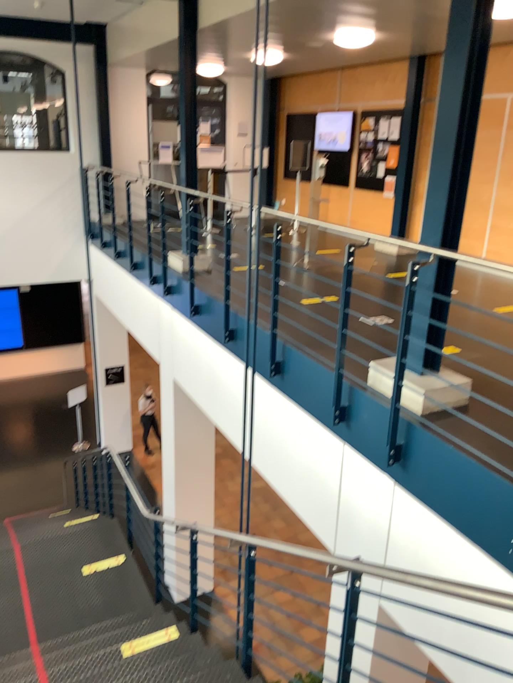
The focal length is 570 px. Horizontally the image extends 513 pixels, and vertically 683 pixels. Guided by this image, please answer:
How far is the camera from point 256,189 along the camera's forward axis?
260 centimetres

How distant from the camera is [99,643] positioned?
160 inches

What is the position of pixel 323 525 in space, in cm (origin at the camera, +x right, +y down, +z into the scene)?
(50, 142, 419)

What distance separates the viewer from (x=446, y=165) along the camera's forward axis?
10.2ft

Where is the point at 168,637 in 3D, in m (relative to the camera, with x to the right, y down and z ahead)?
(-0.60, 2.08, 3.88)

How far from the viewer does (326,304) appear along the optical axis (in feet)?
16.0

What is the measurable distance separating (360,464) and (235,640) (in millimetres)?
1301

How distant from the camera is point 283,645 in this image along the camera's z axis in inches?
119

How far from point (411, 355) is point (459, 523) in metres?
0.94

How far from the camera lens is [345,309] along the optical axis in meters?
3.43

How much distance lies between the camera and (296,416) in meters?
4.43

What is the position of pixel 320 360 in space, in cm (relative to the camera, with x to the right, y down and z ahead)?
(49, 20, 430)

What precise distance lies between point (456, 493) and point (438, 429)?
1.14 feet

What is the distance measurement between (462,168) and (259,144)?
4.11 ft

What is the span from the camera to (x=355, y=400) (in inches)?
145

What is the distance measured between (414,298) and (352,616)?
5.11ft

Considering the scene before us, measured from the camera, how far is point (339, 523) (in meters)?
4.00

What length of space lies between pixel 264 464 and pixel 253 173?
3.01 metres
